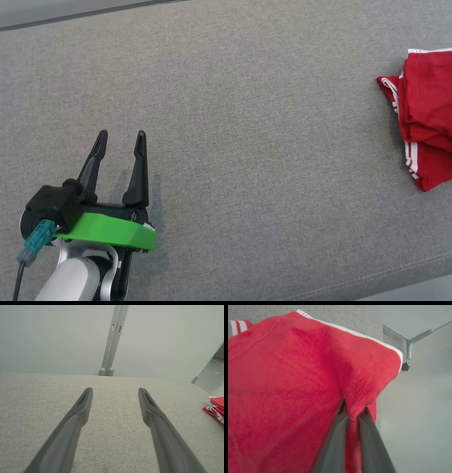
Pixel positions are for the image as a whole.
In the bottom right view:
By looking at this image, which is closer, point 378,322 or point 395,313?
point 378,322

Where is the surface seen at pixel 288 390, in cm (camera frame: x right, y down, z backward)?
(-4.9, 0.1, -11.4)

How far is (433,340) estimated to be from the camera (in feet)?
4.287

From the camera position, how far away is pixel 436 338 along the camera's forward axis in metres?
1.344

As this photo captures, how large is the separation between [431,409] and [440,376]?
0.467 meters

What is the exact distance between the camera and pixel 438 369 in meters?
1.256

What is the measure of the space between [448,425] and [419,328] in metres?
1.188

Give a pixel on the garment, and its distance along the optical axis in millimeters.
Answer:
(280, 386), 113 millimeters

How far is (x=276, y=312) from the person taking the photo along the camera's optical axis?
0.538ft

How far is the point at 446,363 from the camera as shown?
4.516 ft

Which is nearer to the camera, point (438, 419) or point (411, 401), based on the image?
point (411, 401)

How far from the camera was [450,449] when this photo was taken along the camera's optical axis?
1.045 meters

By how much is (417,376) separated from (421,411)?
34.0 cm

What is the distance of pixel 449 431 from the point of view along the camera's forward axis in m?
1.167

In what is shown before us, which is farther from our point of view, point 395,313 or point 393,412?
point 393,412

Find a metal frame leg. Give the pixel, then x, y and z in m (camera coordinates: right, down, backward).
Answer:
(407, 364), at (0.513, -0.184, -0.837)

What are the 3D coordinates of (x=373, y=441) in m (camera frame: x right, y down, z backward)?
(0.018, 0.028, -0.060)

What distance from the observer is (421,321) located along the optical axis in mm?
648

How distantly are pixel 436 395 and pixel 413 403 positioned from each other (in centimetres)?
46.1
